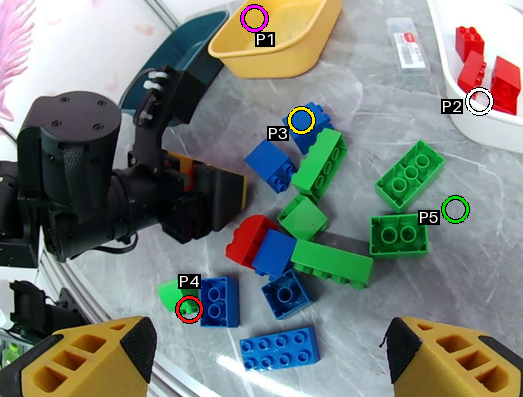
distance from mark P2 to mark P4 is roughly 385 millimeters
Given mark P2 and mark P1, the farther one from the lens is mark P1.
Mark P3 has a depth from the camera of 266 millimeters.
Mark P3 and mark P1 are 281 millimeters apart.
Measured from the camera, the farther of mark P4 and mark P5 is mark P4.
